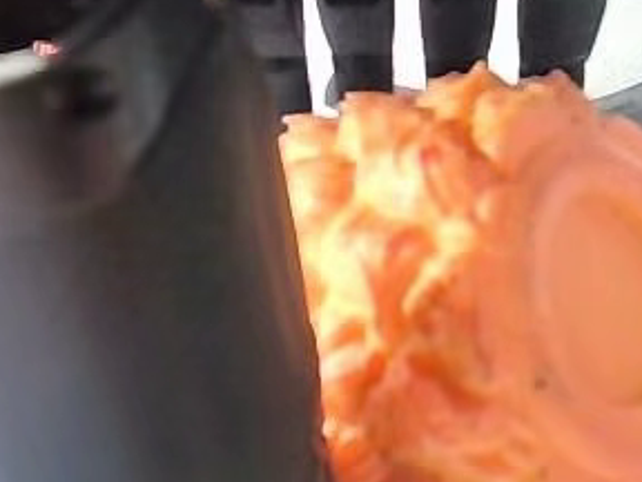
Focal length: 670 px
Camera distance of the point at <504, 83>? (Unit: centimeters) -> 9.2
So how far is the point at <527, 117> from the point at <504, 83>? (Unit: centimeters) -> 0.9
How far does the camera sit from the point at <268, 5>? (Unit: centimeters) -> 9.4
